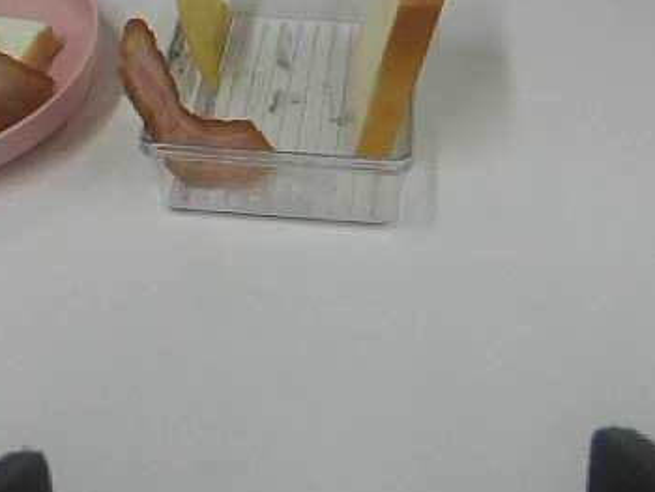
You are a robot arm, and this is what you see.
Looking at this photo, what's the depth of the surface at (326, 115) in cm?
Answer:
53.4
Which is farther from the spot the photo was taken from, the surface at (307, 57) or the surface at (105, 403)?
Answer:
surface at (307, 57)
How much distance separates the camera from the bread at (408, 4) in cm?
Answer:
42.8
How far is the surface at (601, 238) from where the picture was taken in cm?
Answer:
47.4
From the camera, how far is the surface at (494, 354) in cm?
Answer:
42.6
If I'm looking through this camera, how far away is the surface at (459, 272) in cm?
Answer:
45.8
Checking: how far is the surface at (461, 390) from my camera right now in cm?
Answer:
41.3
